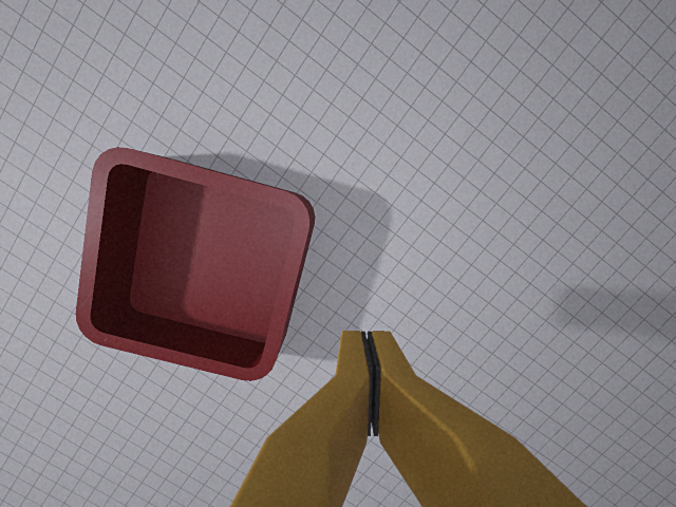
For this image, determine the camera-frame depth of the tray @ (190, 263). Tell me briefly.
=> Somewhere near 16.6cm.
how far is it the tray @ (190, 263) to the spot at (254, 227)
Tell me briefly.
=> About 4.1cm, straight-line.
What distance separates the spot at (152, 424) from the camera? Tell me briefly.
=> 18.8cm.
